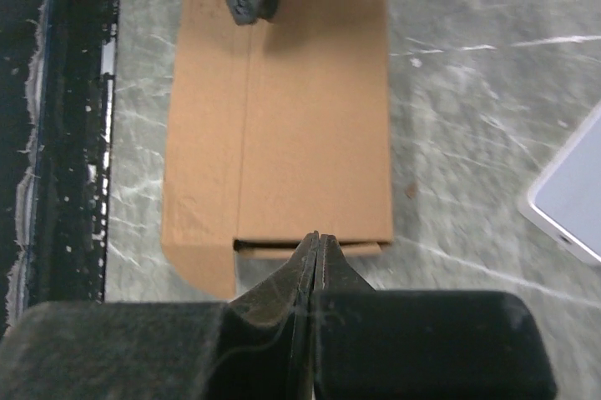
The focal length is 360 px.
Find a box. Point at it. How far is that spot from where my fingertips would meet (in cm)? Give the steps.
Where the fingertips would meet: pixel (321, 243), depth ≈ 14.9 cm
Box: pixel (278, 171), depth ≈ 22.4 cm
Forward = object depth − fingertip depth = 22.4 − 14.9 = 7.5 cm
Right of the fingertips ≈ -3.0 cm
Down from the fingertips ≈ -3.5 cm
Total distance = √(forward² + right² + down²) = √(7.5² + (-3.0)² + (-3.5)²) = 8.8 cm
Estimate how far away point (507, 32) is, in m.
0.29
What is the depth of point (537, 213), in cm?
24.6
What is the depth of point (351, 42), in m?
0.24
